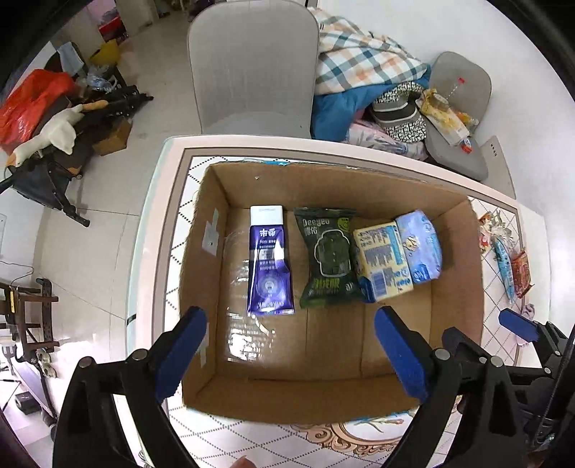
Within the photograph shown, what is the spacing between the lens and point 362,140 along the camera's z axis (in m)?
0.813

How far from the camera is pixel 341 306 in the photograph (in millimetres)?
285

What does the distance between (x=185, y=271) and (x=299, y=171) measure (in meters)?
0.151

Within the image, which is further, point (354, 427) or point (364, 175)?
point (354, 427)

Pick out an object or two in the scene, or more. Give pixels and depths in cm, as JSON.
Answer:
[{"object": "open cardboard box", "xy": [201, 252], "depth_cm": 22.3}, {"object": "grey chair", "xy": [252, 68], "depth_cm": 50.6}, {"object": "dark green pack", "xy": [329, 257], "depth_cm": 25.7}, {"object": "yellow pack", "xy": [383, 266], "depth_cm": 25.1}, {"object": "purple pack", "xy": [268, 263], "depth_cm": 27.5}, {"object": "light blue pack", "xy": [421, 247], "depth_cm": 25.2}]

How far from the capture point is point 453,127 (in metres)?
0.660

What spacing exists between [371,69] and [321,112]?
0.264m

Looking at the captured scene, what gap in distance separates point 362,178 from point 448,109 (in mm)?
960

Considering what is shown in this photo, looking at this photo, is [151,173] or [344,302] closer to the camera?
[344,302]

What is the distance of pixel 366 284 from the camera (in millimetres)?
259

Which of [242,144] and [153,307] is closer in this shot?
[153,307]

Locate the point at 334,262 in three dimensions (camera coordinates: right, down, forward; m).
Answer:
(0.054, 0.021, 0.256)

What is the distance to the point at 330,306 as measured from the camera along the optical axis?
285 mm

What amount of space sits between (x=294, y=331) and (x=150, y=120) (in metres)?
1.686

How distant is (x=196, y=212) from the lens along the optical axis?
0.200m

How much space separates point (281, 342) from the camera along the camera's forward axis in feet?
0.891

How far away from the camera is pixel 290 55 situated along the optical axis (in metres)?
0.465

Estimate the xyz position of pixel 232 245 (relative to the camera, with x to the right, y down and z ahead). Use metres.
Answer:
(-0.077, 0.001, 0.295)
